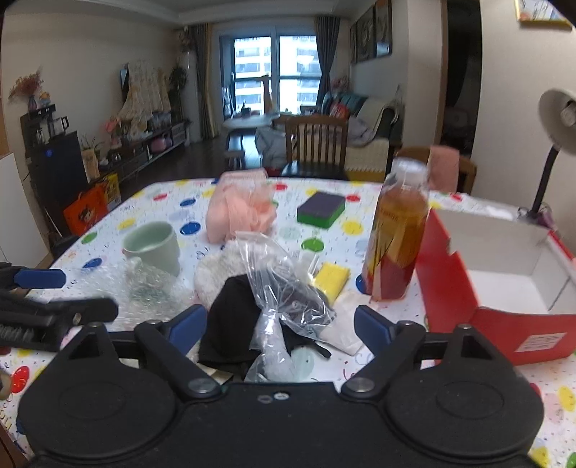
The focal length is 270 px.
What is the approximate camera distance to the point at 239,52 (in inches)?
155.43

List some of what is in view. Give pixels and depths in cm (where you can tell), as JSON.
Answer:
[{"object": "box", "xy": [449, 288], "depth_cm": 26.0}, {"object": "black cloth", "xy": [230, 324], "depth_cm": 26.2}, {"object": "clear bag", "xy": [284, 284]}, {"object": "cup", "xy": [153, 247]}, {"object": "table", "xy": [151, 194], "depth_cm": 68.2}, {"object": "bottle", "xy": [397, 234], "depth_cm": 29.2}]

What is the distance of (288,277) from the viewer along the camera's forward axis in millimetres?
336

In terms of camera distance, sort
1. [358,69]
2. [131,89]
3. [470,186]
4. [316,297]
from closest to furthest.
[316,297] < [470,186] < [131,89] < [358,69]

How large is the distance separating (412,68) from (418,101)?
275mm

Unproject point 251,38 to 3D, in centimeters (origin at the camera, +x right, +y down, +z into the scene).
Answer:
(-58.6, -376.6, 378.1)

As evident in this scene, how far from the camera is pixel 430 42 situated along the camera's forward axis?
1.398 m

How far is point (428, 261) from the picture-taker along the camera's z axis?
343 millimetres

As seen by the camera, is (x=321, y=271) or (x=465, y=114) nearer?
(x=321, y=271)

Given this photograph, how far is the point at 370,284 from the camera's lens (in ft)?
1.143

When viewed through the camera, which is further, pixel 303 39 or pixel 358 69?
pixel 303 39

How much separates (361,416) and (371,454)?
0.011 meters

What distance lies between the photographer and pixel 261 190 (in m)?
0.440

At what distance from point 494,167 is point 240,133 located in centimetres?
339.6

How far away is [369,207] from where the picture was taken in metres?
0.583

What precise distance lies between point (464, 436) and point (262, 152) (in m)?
2.754

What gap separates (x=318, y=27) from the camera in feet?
11.315

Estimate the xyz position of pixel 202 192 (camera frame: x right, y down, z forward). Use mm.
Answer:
(-214, -143, 678)
